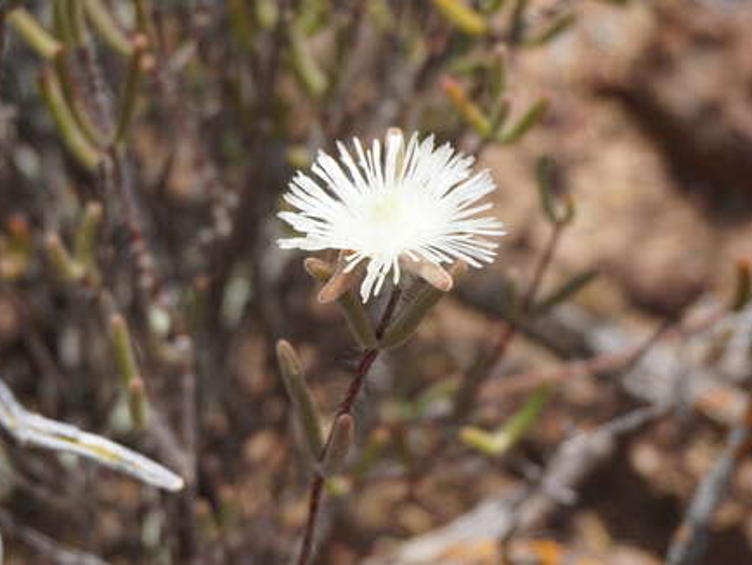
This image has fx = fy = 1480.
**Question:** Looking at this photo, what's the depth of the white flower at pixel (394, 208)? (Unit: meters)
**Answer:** Approximately 0.173 metres

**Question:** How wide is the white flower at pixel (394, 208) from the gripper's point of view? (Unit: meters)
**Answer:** Approximately 0.026 metres

